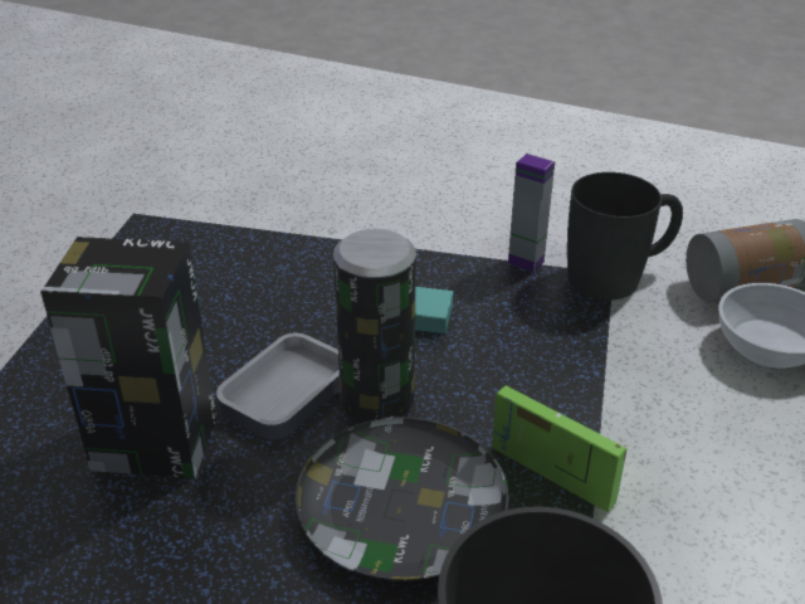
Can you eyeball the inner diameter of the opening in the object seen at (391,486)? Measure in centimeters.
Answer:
13
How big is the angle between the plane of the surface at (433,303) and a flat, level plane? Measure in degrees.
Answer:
0
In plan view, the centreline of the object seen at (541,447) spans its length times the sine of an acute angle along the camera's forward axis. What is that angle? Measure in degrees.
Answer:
39
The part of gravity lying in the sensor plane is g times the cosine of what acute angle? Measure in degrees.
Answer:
37
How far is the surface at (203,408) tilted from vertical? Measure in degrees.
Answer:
0
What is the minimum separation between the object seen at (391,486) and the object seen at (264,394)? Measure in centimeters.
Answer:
3
